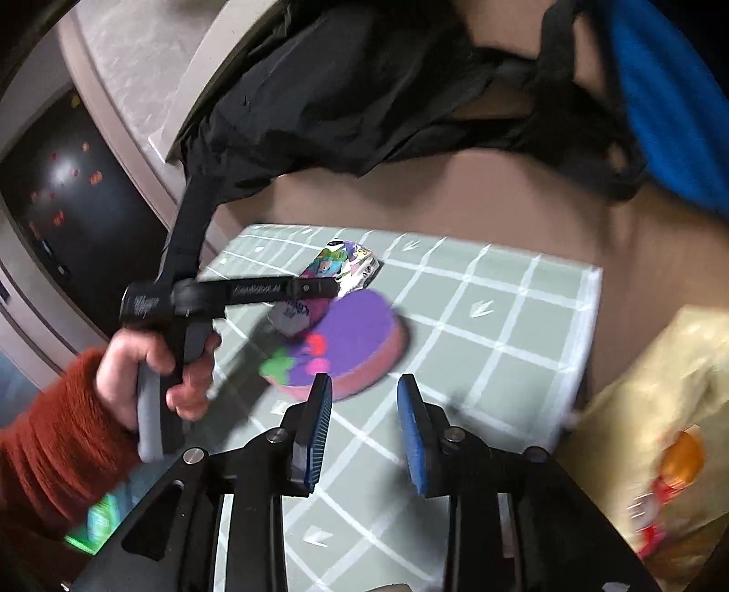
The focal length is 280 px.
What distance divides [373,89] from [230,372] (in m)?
0.295

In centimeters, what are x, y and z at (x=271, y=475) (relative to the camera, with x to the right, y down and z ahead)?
(-2.4, 4.3, 6.1)

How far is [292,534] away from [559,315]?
0.781 ft

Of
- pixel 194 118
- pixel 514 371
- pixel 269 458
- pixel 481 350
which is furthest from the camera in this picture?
pixel 194 118

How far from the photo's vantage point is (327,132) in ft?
0.662

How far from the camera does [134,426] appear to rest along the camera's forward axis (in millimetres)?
137

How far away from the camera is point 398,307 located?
236 millimetres

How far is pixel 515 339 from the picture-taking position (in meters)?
0.170

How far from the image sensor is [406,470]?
0.485 ft

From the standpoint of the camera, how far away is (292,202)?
413 millimetres

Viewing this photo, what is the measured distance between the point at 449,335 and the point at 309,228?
0.294 m

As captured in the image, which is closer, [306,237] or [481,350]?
[481,350]

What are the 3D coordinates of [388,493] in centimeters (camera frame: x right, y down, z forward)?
(1.6, 11.0, 14.1)

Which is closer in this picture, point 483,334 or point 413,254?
point 483,334

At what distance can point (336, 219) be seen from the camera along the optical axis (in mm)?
372

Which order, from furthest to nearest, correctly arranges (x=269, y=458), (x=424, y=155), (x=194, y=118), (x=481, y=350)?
(x=194, y=118), (x=424, y=155), (x=481, y=350), (x=269, y=458)

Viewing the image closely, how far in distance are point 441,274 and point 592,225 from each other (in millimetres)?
138

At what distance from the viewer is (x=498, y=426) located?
0.142 m

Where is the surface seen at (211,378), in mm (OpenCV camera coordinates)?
(-111, 51, 179)

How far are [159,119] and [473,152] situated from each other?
897 mm

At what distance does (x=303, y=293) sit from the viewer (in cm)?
20.4

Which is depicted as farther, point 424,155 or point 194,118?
point 194,118

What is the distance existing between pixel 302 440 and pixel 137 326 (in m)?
0.137
